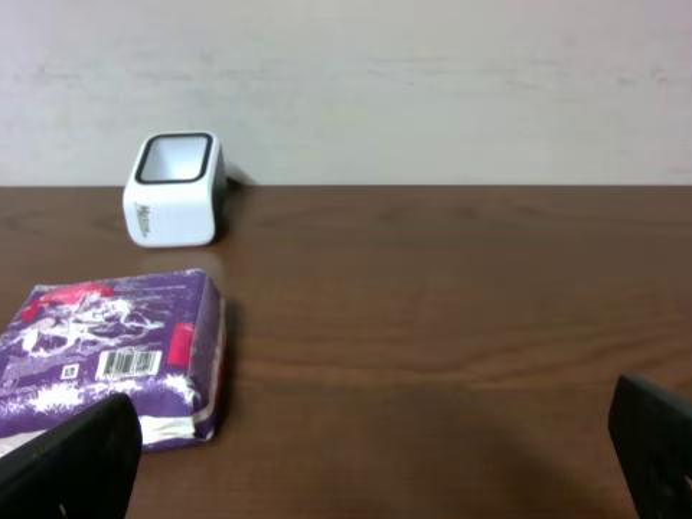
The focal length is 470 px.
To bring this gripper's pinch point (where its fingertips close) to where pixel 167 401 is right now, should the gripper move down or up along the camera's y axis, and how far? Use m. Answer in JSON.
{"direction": "down", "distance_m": 0.040}

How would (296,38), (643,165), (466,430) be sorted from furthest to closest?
(643,165)
(296,38)
(466,430)

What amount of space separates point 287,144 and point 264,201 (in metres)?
0.078

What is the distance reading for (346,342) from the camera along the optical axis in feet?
1.162

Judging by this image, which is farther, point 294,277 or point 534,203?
point 534,203

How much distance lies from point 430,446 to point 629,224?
37.3cm

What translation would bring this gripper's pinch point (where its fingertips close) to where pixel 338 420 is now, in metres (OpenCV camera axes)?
(-0.008, 0.066, 0.198)

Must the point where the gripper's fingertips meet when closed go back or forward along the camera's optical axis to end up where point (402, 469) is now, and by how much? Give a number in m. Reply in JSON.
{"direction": "forward", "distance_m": 0.167}

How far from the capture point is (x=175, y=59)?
547 millimetres

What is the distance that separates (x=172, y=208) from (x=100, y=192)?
22.6 centimetres

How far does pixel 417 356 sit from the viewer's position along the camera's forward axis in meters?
0.337

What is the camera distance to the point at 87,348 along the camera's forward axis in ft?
0.899

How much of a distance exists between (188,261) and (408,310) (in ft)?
0.736

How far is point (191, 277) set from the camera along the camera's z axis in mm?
337

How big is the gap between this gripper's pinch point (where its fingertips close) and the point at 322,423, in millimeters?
208

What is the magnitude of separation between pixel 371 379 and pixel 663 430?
0.826ft

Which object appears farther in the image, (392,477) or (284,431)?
(284,431)

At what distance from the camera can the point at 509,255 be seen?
0.450 meters

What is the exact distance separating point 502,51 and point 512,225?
0.645 feet

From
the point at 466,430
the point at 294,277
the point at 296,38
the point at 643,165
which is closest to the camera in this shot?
the point at 466,430

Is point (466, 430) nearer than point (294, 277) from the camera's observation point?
Yes

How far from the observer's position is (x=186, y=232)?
0.475 m

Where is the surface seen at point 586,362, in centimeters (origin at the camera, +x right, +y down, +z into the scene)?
(17.0, 7.3, 32.3)

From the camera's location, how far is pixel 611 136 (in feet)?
1.815

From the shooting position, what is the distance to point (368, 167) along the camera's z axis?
0.598 meters

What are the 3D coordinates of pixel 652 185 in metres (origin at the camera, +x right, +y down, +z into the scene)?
(0.393, -0.095, 0.581)

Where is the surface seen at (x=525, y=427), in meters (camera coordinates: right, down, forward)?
(0.110, 0.103, 0.281)
